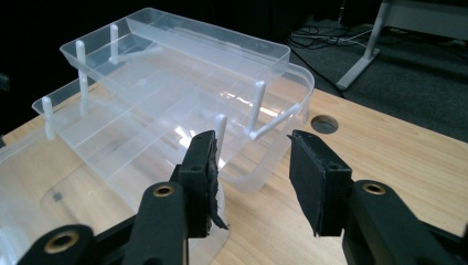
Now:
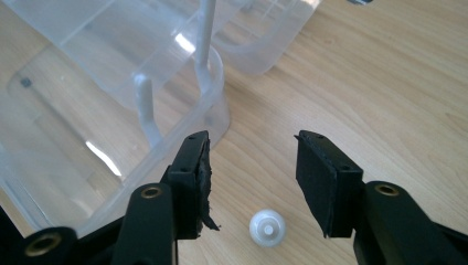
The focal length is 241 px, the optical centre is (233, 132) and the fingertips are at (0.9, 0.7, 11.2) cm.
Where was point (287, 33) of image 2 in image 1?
[275, 157]
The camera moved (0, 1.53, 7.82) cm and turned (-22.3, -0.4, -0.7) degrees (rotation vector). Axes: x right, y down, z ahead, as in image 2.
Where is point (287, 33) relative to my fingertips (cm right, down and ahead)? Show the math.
Match in image 1: (275, 157)
Lens distortion: small
With the camera's turn undone = (275, 157) rotated by (22.3, 0.4, 0.7) degrees = (279, 62)
Disparity in y = 62 - 33 = 29 px
Pixels from centre = 62 - 132 = -70 px
Depth = (focal length * move down - pixels from centre * move ahead) / disparity = (241 * 1.53 - (-70) * 7.82) / 29 = (368.73 - (-547.4)) / 29 = 916.13 / 29 = 31.6 cm
Right of the camera = (x - centre x) * depth / focal length = (287 - 233) * 31.6 / 241 = 7.1 cm
Down from the camera = (y - centre y) * depth / focal length = (33 - 132) * 31.6 / 241 = -13.0 cm
Offset = (right, down, depth) - fingertips = (7.1, -13.0, 31.6) - (0.9, 0.7, 11.2) = (6.2, -13.7, 20.4) cm
Between the fingers? no
